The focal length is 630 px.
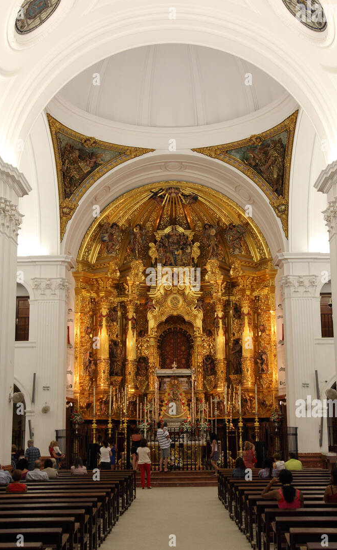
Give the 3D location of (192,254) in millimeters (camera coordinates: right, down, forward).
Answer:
(1018, -853, 26771)

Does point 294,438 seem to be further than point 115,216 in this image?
No

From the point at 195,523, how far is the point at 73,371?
44.7 feet

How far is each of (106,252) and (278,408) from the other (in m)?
9.03

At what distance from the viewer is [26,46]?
14.7 metres

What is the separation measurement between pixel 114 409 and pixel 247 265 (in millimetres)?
7724

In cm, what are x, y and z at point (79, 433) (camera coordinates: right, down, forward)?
(-322, 575, 2280)

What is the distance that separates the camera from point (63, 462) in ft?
67.8

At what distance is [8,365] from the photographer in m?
14.6

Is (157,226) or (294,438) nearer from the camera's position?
(294,438)

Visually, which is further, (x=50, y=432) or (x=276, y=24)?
(x=50, y=432)

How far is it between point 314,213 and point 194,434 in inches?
341

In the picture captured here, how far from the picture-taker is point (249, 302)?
83.8 ft

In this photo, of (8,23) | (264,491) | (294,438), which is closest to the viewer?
(264,491)

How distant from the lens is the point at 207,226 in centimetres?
2667

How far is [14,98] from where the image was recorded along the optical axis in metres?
15.2

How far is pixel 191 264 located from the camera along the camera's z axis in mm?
26911

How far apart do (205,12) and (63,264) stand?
9.94 meters

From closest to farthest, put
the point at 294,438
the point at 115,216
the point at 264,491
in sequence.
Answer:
the point at 264,491, the point at 294,438, the point at 115,216

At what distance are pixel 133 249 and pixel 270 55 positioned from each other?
12.2 metres

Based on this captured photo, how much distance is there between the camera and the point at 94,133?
72.4 ft

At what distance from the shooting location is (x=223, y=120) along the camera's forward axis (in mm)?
22560

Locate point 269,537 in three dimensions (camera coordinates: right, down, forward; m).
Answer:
(1.18, 3.06, 7.25)
